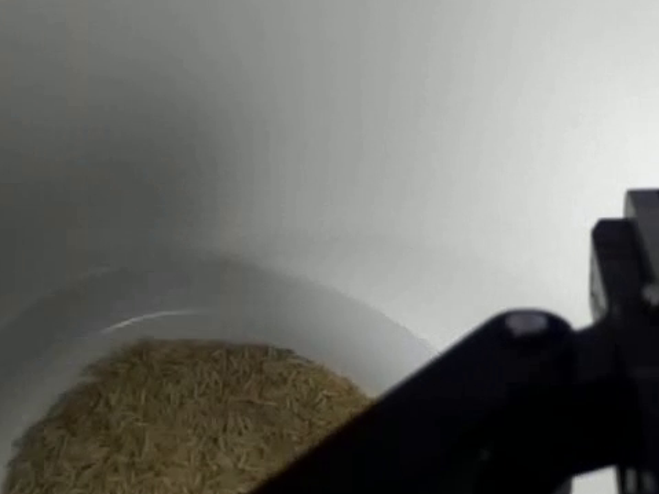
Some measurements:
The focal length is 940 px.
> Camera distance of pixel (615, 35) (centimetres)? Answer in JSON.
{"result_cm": 39.3}
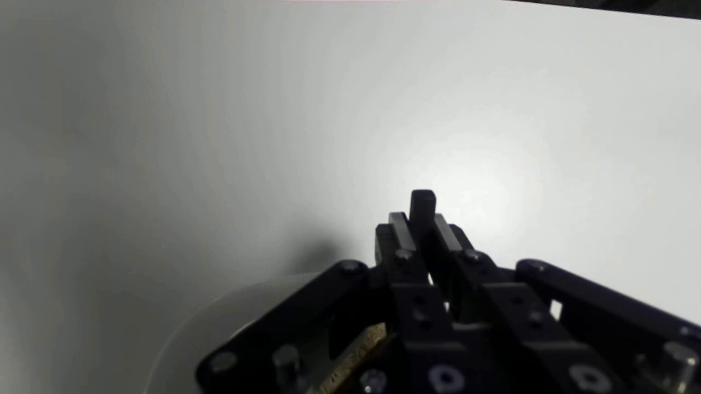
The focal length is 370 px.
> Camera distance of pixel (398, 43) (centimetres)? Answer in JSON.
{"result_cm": 26.2}
